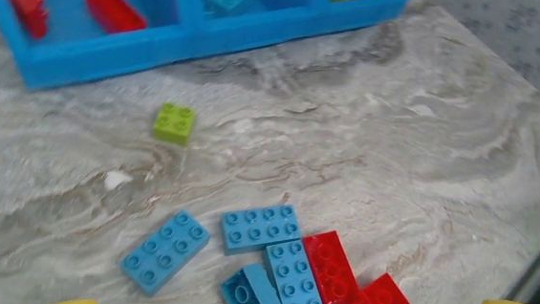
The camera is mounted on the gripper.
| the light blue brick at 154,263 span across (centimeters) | 3.3 |
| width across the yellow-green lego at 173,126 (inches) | 1.3 |
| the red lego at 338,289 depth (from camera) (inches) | 11.9 |
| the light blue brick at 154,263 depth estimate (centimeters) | 27.7 |
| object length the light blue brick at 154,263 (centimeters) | 6.3 |
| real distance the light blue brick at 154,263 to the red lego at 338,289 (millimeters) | 145 |
